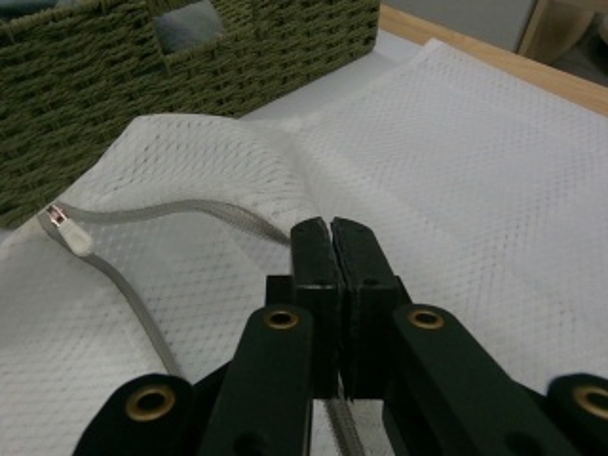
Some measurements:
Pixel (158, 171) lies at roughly 19.2cm from the camera.
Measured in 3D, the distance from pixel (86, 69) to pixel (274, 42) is 15.1cm.
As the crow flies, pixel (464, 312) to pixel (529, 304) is 3.8cm.
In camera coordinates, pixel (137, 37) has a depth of 26.1cm.
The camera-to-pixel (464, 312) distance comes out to 23.5cm.
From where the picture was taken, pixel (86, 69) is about 25.2cm away.
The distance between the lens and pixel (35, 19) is 22.0cm.
